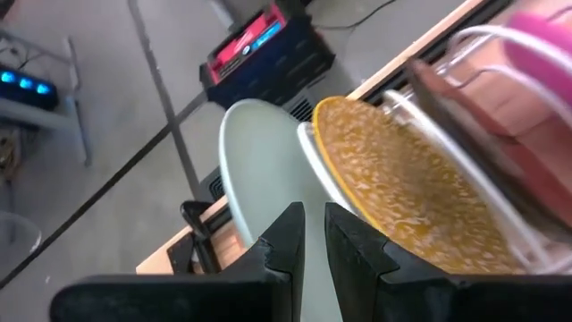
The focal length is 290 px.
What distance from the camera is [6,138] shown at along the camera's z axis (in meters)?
2.995

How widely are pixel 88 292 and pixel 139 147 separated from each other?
215.1cm

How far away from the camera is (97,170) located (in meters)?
2.131

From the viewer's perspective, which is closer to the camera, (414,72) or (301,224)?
(301,224)

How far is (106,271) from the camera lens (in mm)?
1878

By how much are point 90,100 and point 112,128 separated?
45.6cm

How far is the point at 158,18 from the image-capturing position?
2.115 m

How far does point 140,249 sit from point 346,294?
6.505ft

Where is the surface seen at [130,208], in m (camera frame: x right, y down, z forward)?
(-1.035, 0.292, 1.880)

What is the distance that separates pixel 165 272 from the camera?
20.04 inches

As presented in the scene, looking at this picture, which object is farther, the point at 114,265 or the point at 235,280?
the point at 114,265

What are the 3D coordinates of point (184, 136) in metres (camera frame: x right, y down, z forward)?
(-0.633, -0.168, 1.761)

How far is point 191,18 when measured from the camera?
1.928 metres

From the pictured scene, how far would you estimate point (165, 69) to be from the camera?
77.33 inches

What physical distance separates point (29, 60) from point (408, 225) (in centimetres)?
385.9

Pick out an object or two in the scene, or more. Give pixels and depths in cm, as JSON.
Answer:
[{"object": "yellow speckled plate", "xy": [403, 187], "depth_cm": 26.0}]

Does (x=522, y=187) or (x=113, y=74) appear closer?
(x=522, y=187)

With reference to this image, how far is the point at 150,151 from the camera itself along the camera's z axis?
1888 mm
